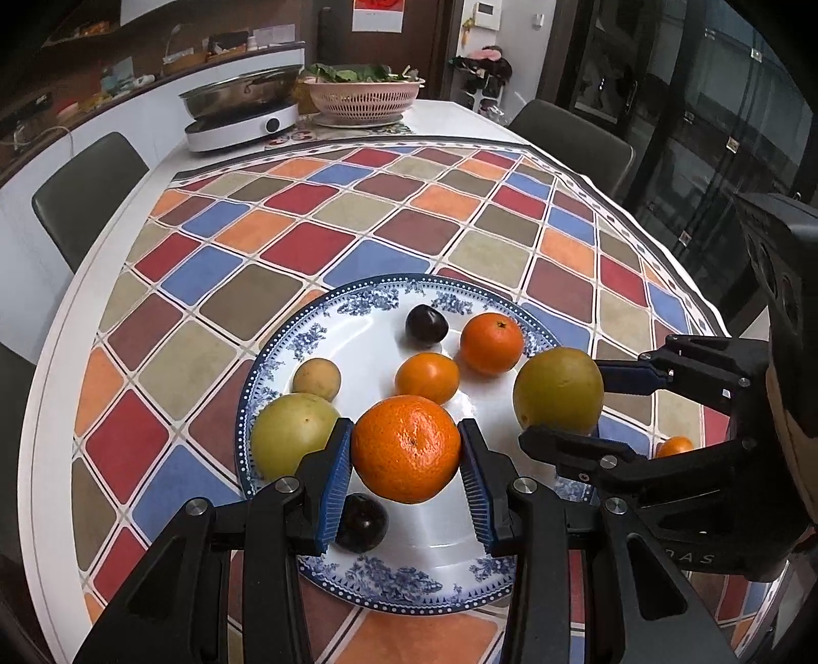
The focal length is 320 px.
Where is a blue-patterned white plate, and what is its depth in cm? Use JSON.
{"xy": [430, 566], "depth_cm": 12.7}
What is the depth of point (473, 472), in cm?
8.8
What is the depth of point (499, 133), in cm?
60.3
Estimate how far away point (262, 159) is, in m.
0.408
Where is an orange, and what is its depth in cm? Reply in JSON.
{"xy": [404, 448], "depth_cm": 9.7}
